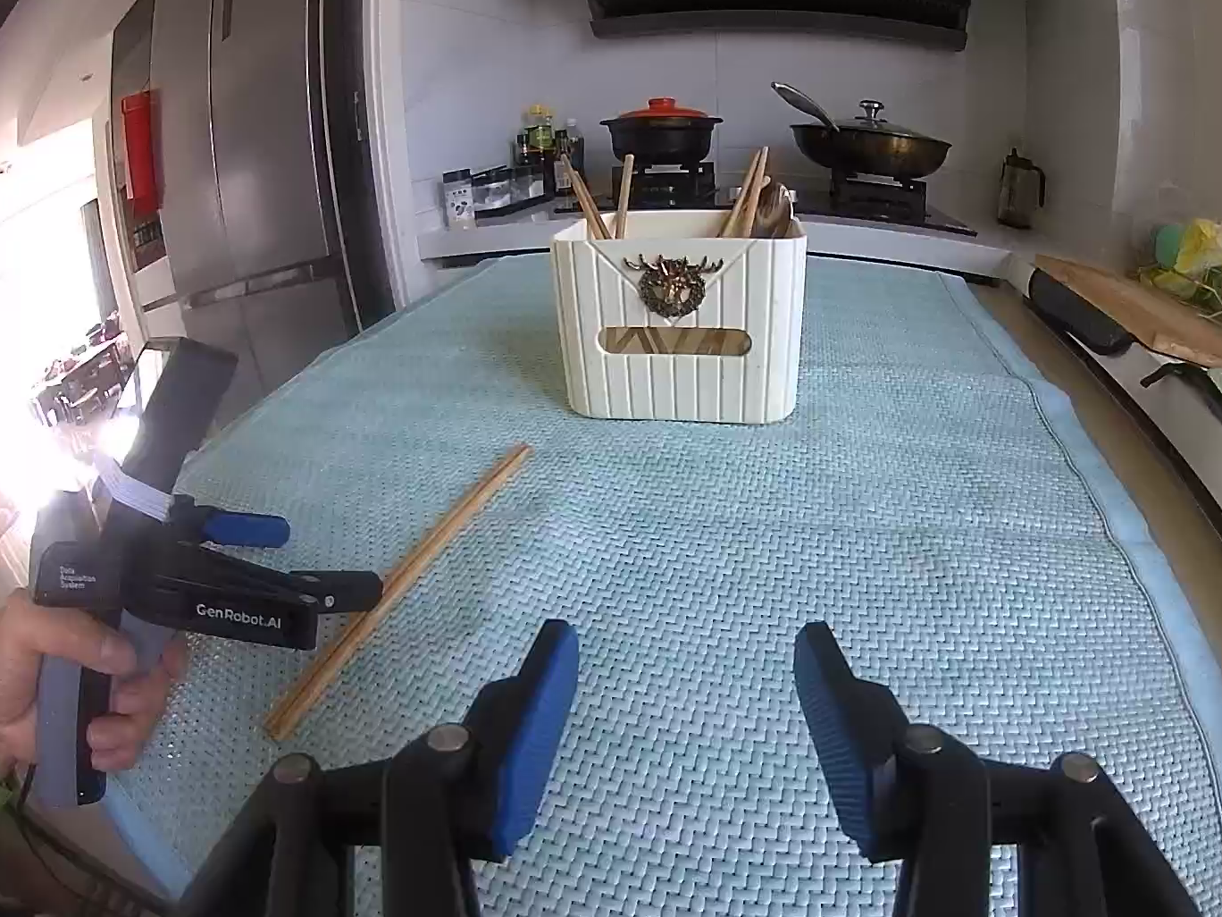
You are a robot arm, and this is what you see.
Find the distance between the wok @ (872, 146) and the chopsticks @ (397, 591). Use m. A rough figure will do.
0.97 metres.
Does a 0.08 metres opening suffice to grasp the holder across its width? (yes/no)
No.
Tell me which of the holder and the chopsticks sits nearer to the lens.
The chopsticks.
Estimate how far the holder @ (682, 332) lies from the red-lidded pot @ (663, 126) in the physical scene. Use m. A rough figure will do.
0.82 metres.
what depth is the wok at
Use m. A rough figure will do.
0.79 metres.
